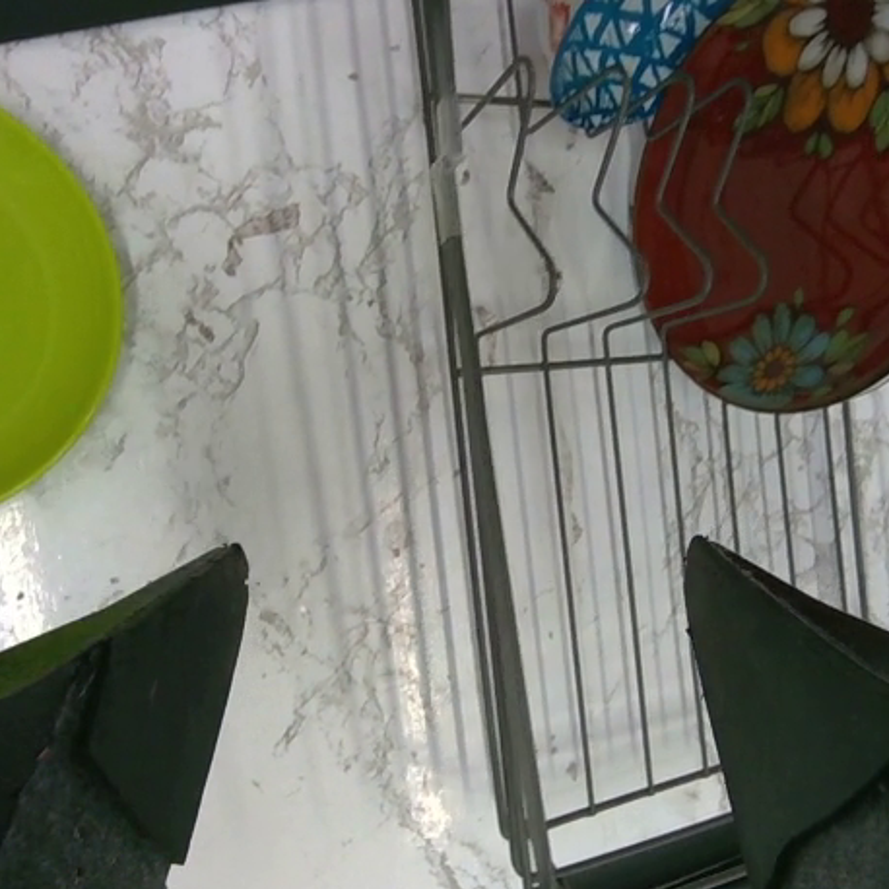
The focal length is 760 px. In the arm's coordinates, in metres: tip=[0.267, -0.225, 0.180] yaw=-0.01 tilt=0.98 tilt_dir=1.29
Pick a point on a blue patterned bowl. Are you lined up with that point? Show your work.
Blue patterned bowl: pixel (641, 37)
Where the gripper would land if lowered vertically: (316, 534)
Gap right in the picture ~ 0.109 m
Gap up in the picture ~ 0.189 m
Picture right, in the arm's axes = (cos(yaw), sin(yaw)) = (cos(-0.01), sin(-0.01)) = (1.000, -0.010)
Picture up, in the arm's axes = (-sin(yaw), cos(yaw)) = (0.010, 1.000)
Move = gap right * picture right + gap up * picture up = 0.109 * (1.000, -0.010) + 0.189 * (0.010, 1.000) = (0.111, 0.188) m
Goal = tip + move = (0.267, -0.225) + (0.111, 0.188) = (0.378, -0.037) m
Length of the move = sqrt(0.111**2 + 0.188**2) = 0.218 m
Lined up (within 0.02 m)? 0.218 >= 0.02, so no
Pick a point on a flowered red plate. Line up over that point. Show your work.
Flowered red plate: pixel (864, 183)
Where the gripper would land if lowered vertically: (316, 534)
Gap right in the picture ~ 0.157 m
Gap up in the picture ~ 0.117 m
Picture right, in the arm's axes = (cos(yaw), sin(yaw)) = (cos(-0.01), sin(-0.01)) = (1.000, -0.010)
Picture up, in the arm's axes = (-sin(yaw), cos(yaw)) = (0.010, 1.000)
Move = gap right * picture right + gap up * picture up = 0.157 * (1.000, -0.010) + 0.117 * (0.010, 1.000) = (0.158, 0.115) m
Goal = tip + move = (0.267, -0.225) + (0.158, 0.115) = (0.425, -0.110) m
Length of the move = sqrt(0.158**2 + 0.115**2) = 0.195 m
Lined up before the move (within 0.02 m)? 0.195 >= 0.02, so no
